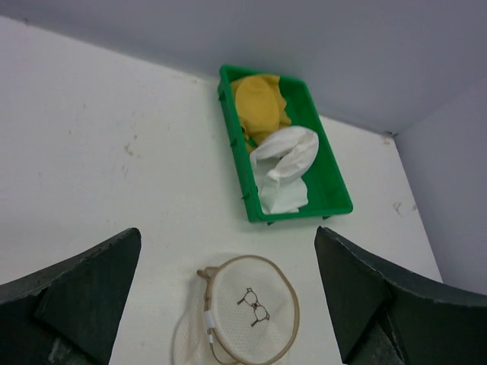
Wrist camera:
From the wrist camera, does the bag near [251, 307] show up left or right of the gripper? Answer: right
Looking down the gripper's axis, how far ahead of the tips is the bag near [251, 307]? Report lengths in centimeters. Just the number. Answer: 8
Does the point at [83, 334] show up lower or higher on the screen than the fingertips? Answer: lower
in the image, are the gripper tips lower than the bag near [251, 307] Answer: no
